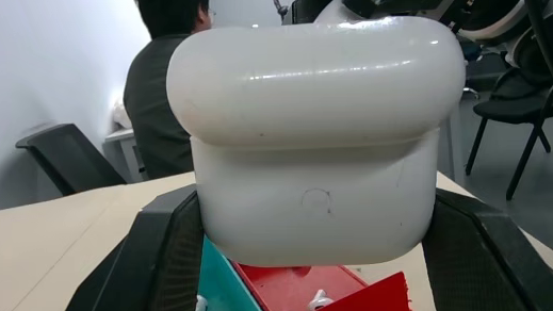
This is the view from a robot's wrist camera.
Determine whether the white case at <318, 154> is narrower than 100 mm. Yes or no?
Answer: Yes
